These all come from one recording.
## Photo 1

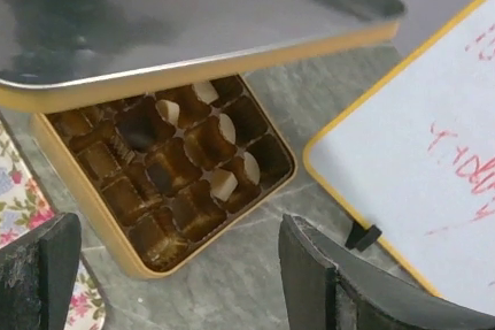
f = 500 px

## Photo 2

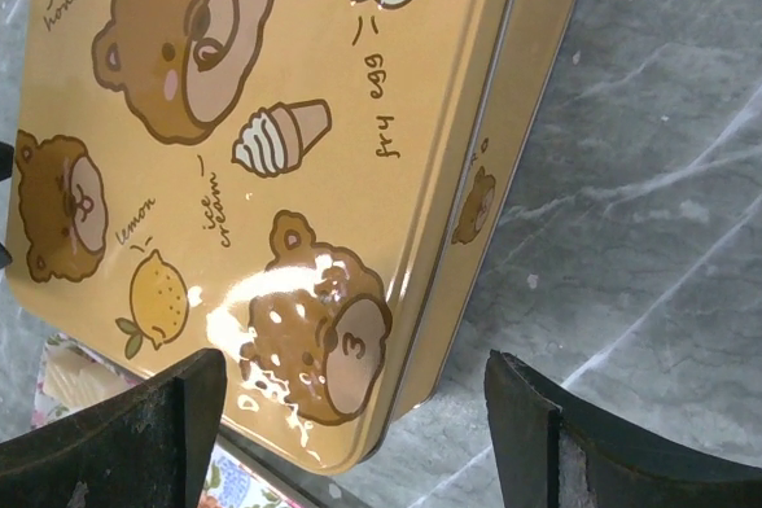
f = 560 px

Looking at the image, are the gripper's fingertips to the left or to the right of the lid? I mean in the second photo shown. right
